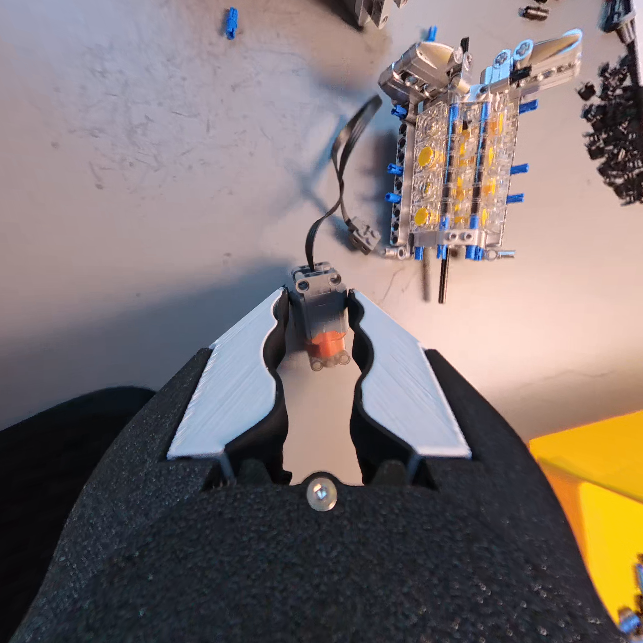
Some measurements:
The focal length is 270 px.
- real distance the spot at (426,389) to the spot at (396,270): 0.117 meters
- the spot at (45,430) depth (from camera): 0.143 meters
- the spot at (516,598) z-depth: 0.040 meters
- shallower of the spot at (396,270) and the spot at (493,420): the spot at (493,420)
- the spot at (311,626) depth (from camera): 0.038 meters
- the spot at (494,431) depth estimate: 0.068 meters
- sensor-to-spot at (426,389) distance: 0.079 meters
